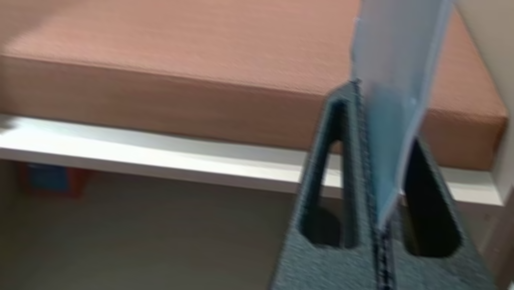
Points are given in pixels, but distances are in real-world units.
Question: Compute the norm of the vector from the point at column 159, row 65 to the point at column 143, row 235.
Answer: About 0.452 m.

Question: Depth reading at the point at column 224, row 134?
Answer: About 0.609 m.

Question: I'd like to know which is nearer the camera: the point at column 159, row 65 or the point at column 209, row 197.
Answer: The point at column 159, row 65.

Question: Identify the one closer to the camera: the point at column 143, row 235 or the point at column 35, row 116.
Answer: The point at column 35, row 116.

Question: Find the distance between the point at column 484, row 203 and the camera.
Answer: About 0.568 m.

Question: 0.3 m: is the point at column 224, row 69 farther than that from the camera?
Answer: Yes.

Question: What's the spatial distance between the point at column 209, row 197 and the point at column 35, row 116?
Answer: About 0.433 m.

